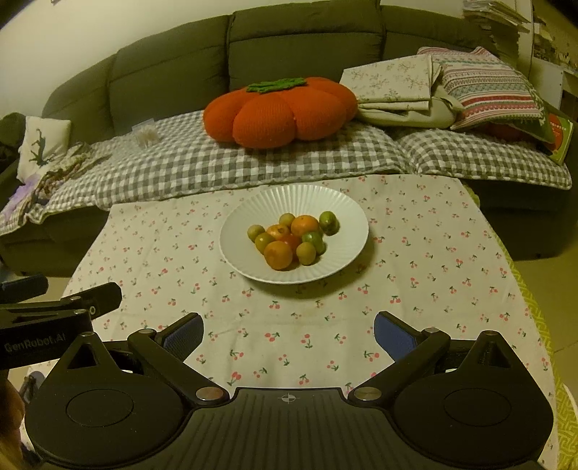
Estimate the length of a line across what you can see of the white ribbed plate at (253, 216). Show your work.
Actual size ≈ 21.2 cm
Edges: (220, 234), (368, 234)
Size in the image = 368 - 220 = 148 px
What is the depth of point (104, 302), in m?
0.141
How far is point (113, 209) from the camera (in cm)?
54.0
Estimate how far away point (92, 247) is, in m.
0.474
